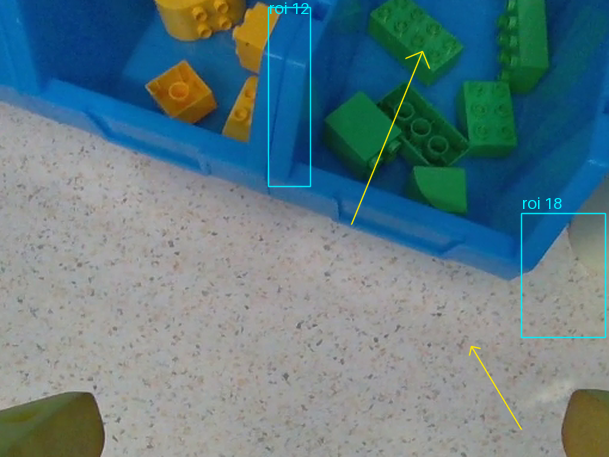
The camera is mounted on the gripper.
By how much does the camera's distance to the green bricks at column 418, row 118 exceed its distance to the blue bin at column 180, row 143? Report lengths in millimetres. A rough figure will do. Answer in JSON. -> {"result_mm": 48}
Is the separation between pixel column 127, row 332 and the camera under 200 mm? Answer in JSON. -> {"result": false}
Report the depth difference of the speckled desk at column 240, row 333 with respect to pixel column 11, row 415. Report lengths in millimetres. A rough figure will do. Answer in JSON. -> {"result_mm": 206}
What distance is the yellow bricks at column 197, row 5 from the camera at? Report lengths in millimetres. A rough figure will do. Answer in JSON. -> {"result_mm": 319}
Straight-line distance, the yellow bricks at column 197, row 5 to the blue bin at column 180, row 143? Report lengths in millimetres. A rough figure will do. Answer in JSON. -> {"result_mm": 116}
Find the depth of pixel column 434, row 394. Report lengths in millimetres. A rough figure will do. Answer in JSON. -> {"result_mm": 275}
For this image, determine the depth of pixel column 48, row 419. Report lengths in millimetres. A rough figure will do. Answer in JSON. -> {"result_mm": 78}
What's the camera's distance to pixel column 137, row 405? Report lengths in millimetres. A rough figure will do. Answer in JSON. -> {"result_mm": 275}
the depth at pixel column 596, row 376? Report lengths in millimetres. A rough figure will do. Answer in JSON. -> {"result_mm": 277}
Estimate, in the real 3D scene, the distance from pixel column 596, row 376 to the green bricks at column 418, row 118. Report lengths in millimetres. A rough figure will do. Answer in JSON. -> {"result_mm": 199}
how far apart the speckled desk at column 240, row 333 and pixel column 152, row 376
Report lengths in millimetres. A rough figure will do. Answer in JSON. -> {"result_mm": 58}
